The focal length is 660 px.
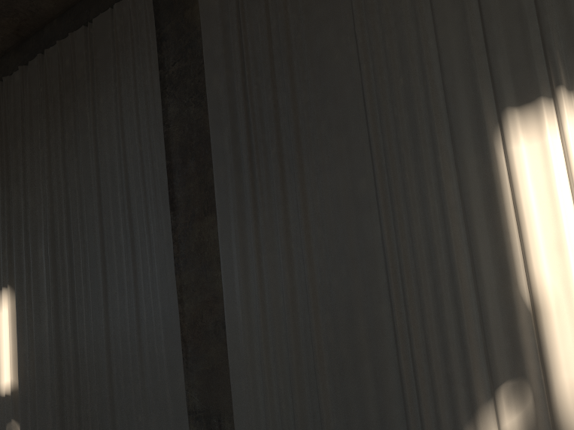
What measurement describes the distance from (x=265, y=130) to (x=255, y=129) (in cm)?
14

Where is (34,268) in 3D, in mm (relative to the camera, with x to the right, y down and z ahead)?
(-4588, 979, 11957)

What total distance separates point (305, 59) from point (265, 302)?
3.28 m

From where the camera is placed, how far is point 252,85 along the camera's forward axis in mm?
9602

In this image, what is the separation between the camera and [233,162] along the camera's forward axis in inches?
376

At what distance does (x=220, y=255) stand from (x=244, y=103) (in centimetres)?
216

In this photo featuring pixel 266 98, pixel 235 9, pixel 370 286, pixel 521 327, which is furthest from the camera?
pixel 235 9

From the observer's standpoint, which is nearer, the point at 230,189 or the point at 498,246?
the point at 498,246

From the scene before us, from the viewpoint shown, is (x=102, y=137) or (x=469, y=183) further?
(x=102, y=137)

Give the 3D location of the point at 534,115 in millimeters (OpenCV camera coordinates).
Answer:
(2591, -1027, 7152)

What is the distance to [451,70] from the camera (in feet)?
25.5

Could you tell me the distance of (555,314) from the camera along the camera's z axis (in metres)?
6.61

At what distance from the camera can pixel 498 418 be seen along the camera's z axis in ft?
21.9

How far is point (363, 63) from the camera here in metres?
8.48

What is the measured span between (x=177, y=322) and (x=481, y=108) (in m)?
5.16

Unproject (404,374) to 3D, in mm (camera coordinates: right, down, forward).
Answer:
(1334, 1809, 7355)

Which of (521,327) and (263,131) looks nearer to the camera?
(521,327)

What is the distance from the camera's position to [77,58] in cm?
1220

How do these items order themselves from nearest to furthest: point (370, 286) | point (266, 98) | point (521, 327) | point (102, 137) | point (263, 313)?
point (521, 327), point (370, 286), point (263, 313), point (266, 98), point (102, 137)

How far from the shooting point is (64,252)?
11.6 meters

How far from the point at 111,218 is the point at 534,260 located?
269 inches

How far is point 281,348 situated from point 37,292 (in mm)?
5564

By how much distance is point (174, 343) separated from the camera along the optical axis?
31.7 ft
